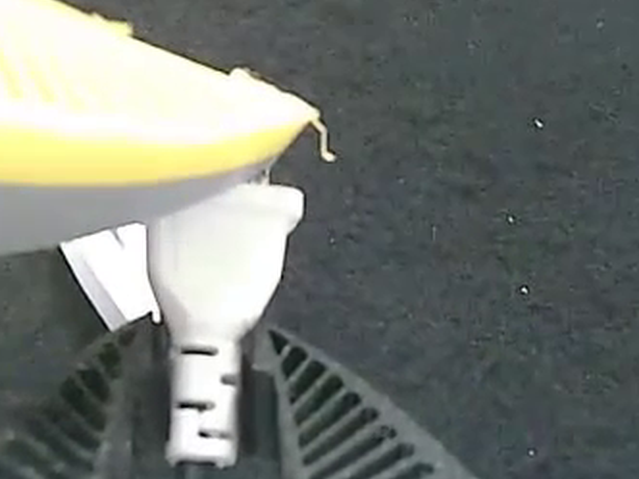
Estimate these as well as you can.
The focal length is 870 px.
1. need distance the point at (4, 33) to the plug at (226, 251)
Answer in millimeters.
Estimated: 44 millimeters.
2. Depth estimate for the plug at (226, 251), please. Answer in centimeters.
Around 11.8 centimeters.
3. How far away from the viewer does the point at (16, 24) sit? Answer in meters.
It's roughly 0.086 meters from the lens.
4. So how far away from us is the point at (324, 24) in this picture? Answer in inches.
Depth: 11.1 inches.
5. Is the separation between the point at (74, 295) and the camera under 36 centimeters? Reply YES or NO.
YES
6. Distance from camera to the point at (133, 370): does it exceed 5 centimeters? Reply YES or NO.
YES
